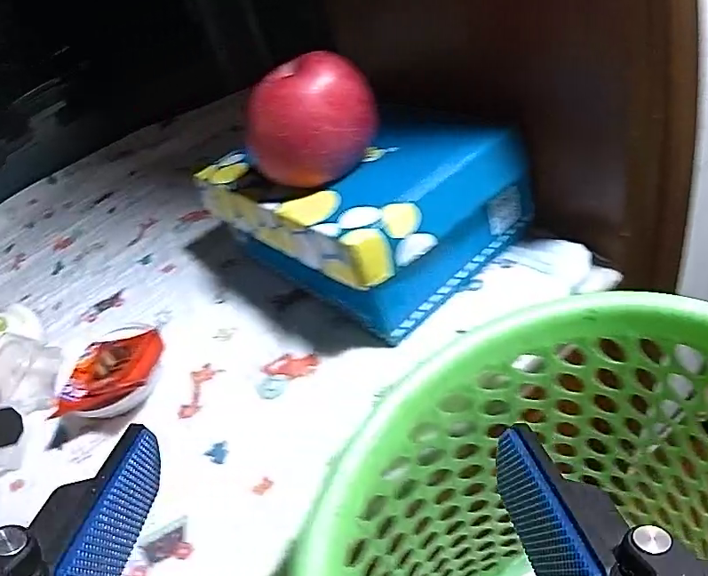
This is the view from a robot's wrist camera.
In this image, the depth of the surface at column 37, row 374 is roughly 389 mm.
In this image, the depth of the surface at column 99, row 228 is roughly 627 mm.
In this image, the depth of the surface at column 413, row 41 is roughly 394 mm.
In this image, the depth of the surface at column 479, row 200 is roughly 337 mm.
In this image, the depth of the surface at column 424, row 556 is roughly 283 mm.
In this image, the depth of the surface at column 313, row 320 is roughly 387 mm.
